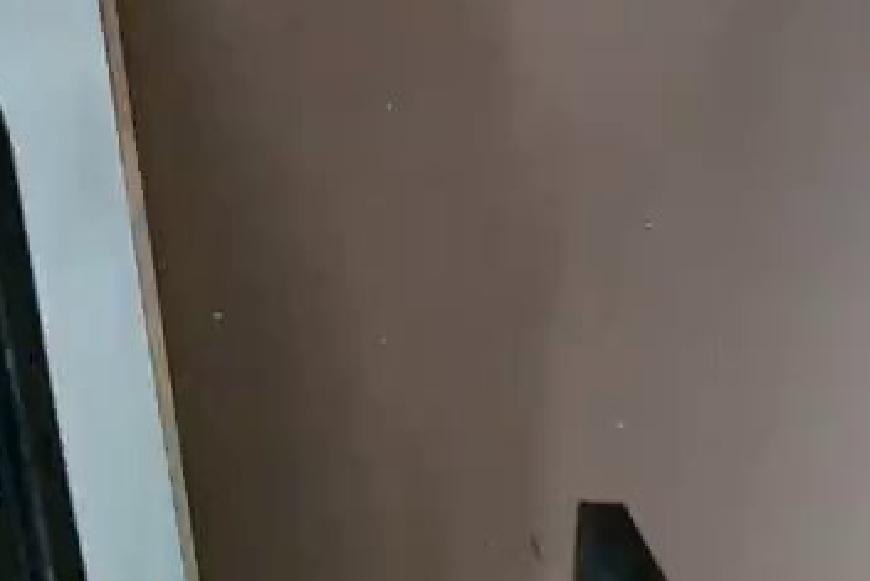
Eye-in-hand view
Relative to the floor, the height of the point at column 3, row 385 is 6.6 inches.
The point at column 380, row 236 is 0.0 inches above the floor.
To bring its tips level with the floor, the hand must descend 6.0 inches.
